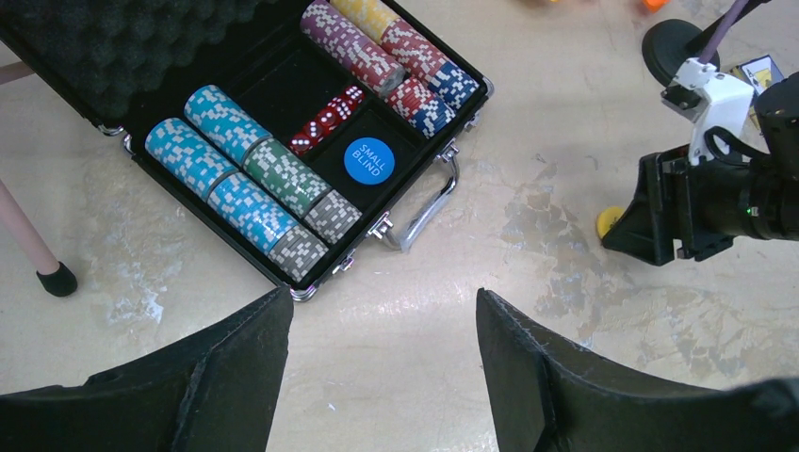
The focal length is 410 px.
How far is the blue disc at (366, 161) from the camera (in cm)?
40.2
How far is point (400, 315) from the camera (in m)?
0.382
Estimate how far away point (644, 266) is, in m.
0.451
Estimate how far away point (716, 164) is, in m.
0.329
